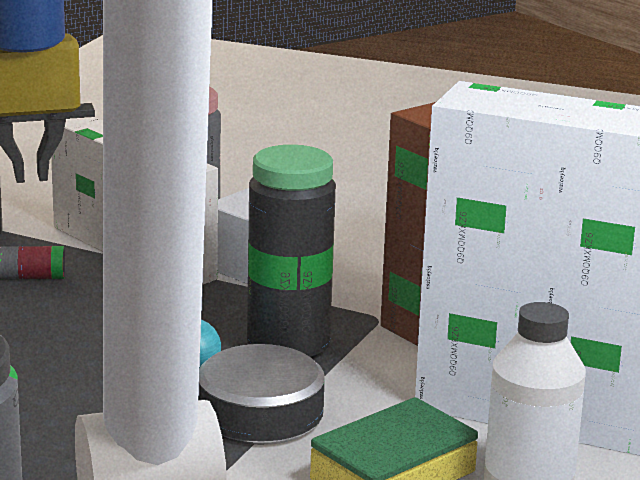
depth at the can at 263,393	1.067m
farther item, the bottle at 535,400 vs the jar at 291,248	the jar
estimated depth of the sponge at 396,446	1.019m
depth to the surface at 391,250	1.213m
